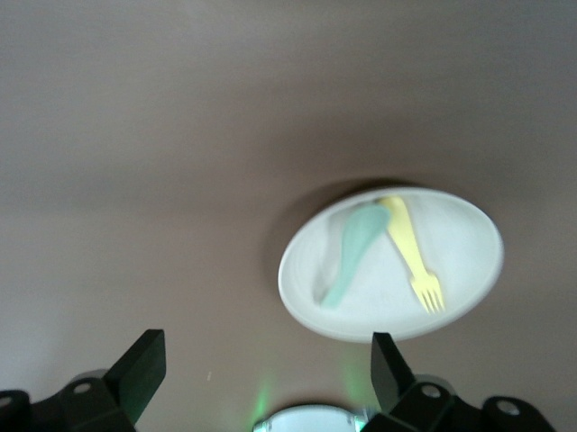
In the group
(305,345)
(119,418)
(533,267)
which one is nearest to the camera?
(119,418)

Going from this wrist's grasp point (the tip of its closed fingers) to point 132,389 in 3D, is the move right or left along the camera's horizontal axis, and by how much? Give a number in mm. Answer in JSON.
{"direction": "left", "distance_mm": 45}

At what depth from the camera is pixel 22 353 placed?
1.394 ft

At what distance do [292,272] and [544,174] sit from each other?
9.07 inches

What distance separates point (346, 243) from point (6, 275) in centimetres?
33.1

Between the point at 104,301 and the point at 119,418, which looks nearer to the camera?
the point at 119,418

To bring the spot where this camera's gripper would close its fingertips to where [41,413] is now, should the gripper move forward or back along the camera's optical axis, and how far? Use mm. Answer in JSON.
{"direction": "back", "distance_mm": 64}

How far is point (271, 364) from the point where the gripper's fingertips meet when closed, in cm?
32.2

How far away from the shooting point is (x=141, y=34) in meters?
0.214

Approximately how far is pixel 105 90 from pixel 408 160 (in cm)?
22.6

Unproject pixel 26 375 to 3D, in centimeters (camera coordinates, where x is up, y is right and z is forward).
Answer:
(-20.7, -35.0, 45.9)

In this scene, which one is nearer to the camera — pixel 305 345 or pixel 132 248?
pixel 132 248

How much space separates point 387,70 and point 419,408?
20.5 centimetres

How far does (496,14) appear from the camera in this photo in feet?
0.697

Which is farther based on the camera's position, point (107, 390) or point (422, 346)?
point (422, 346)

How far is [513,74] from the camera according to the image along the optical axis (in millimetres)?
235

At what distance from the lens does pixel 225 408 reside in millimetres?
535

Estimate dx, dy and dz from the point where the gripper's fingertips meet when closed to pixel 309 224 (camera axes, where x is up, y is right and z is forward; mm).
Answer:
(58, 26, 127)

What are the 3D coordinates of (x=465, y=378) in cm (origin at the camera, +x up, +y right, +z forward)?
(-22.6, 24.8, 49.3)

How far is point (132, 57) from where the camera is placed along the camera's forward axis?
8.72 inches

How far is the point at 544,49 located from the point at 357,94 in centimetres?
12.2

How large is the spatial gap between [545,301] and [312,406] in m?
0.347

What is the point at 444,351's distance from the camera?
0.449m

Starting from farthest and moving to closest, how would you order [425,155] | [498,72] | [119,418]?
1. [425,155]
2. [498,72]
3. [119,418]

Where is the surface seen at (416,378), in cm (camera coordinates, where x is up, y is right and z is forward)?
(-5.4, 4.2, 11.8)

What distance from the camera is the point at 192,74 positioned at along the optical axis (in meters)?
0.229

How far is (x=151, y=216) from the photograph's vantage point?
0.300 metres
